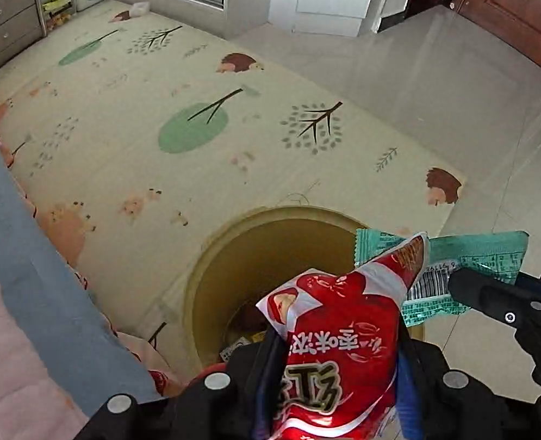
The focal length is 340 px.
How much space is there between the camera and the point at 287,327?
3.52 inches

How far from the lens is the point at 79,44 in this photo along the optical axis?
1122 millimetres

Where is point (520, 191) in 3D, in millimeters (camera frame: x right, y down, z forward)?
(803, -104, 866)

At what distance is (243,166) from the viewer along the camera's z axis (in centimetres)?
80.4

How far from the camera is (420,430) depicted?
0.058m

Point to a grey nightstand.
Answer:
(3,25)

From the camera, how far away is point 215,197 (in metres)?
0.754

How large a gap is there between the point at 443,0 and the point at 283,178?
1.972 m

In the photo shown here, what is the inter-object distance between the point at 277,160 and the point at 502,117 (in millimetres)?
977

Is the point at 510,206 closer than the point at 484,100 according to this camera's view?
Yes

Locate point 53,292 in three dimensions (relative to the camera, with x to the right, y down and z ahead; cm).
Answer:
(-22.5, 6.7, 28.3)

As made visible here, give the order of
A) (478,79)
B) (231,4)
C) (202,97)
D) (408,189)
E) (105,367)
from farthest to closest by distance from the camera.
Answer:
1. (478,79)
2. (231,4)
3. (202,97)
4. (408,189)
5. (105,367)

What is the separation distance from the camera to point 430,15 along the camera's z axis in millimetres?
1548

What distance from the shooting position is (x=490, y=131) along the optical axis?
1.010 meters

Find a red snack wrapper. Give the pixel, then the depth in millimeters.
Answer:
[335,378], 80 millimeters

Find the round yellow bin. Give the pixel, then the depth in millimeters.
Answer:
(221, 264), 421 millimeters

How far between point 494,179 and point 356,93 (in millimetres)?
531

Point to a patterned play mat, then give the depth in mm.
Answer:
[182,101], 920 mm

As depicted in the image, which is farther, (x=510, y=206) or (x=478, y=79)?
(x=478, y=79)

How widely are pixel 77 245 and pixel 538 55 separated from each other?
2.519 meters

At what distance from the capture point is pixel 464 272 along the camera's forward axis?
13.7cm

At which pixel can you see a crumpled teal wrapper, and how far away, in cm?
(476, 253), 13.8 cm
